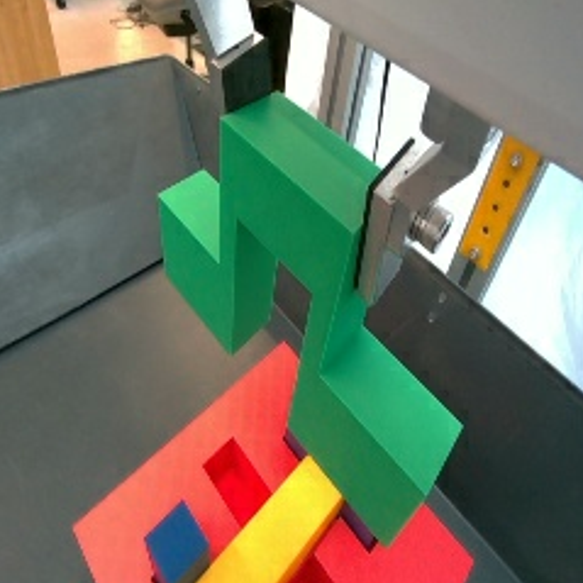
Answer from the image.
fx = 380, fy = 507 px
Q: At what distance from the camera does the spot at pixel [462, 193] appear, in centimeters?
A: It's roughly 43.8 centimeters from the lens.
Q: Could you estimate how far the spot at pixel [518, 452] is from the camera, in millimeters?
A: It's roughly 348 millimeters from the lens.
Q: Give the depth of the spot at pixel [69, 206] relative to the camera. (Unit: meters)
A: Roughly 0.469 meters.
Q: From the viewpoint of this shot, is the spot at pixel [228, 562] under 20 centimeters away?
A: No.
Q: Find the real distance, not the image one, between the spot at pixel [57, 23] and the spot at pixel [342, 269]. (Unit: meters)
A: Approximately 2.979 meters.
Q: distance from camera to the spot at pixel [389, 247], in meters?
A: About 0.109 meters.
